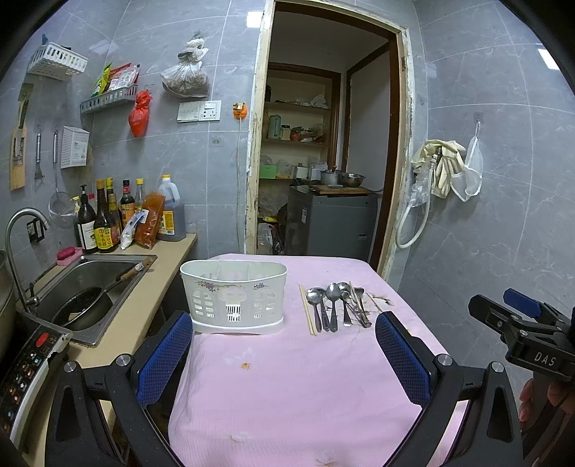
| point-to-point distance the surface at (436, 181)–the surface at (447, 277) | 42 centimetres. |
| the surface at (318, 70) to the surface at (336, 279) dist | 212 centimetres. |
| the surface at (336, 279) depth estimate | 61 centimetres. |
